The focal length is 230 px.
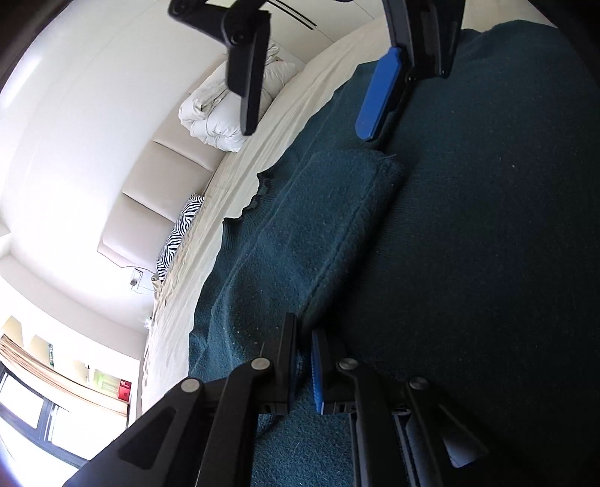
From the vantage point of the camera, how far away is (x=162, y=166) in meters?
1.341

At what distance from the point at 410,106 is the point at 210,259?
0.369 m

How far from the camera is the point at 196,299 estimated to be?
0.350m

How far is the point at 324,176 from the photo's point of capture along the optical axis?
16.3 cm

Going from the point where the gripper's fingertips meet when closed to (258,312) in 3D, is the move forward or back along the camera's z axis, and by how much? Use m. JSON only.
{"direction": "forward", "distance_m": 0.028}

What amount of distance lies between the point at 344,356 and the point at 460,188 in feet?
0.308

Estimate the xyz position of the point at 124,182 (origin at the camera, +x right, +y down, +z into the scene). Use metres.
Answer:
(-1.355, -0.588, 1.299)

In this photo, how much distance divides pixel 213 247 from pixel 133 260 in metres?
1.546

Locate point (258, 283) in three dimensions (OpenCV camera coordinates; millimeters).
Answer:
(-33, 19, 173)

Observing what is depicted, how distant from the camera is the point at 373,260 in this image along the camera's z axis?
11.5cm

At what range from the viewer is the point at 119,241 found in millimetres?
1338

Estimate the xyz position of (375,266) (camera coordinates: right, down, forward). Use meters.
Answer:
(0.037, 0.004, 0.113)

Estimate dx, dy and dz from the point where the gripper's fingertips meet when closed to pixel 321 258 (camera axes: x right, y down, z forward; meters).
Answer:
(0.012, -0.035, 0.002)

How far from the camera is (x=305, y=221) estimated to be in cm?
15.9

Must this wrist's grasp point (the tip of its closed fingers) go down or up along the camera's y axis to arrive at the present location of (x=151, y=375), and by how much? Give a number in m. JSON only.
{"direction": "down", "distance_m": 0.282}

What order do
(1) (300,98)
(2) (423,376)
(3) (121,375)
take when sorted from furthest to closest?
(3) (121,375), (1) (300,98), (2) (423,376)

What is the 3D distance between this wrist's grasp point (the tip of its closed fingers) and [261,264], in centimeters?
6.4

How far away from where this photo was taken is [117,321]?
156.9cm

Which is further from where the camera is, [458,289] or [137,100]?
[137,100]

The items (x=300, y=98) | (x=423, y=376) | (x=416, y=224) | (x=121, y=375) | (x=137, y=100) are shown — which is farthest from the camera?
(x=121, y=375)

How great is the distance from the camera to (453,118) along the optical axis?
101 millimetres

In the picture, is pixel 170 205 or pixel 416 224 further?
pixel 170 205

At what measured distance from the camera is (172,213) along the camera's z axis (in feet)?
4.766

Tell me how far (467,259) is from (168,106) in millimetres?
1989

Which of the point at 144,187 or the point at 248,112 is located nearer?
the point at 248,112

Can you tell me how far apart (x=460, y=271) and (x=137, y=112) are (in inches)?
81.26

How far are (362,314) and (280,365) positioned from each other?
0.159 feet
